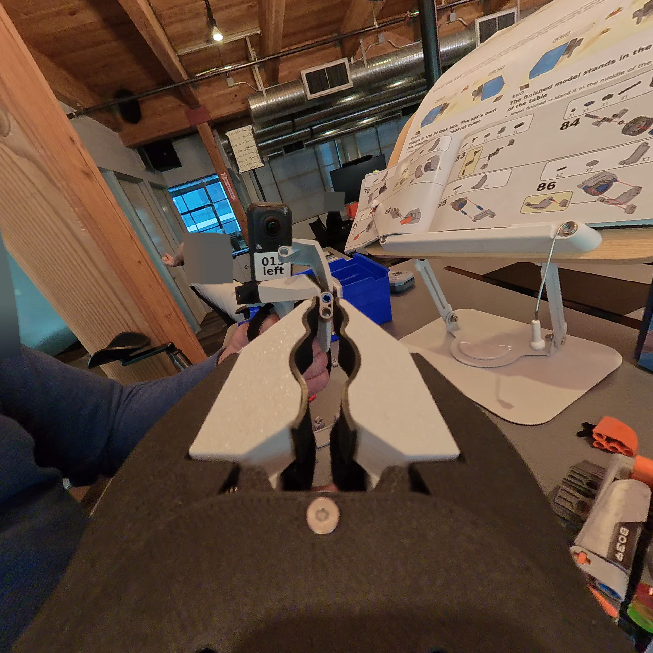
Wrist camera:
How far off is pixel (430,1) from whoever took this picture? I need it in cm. 79.9 centimetres
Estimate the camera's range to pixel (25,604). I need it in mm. 179 millimetres
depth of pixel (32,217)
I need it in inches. 21.0 inches
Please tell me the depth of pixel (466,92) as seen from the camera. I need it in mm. 334 millimetres
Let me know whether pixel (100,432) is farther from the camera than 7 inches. Yes
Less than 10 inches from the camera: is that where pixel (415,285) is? No
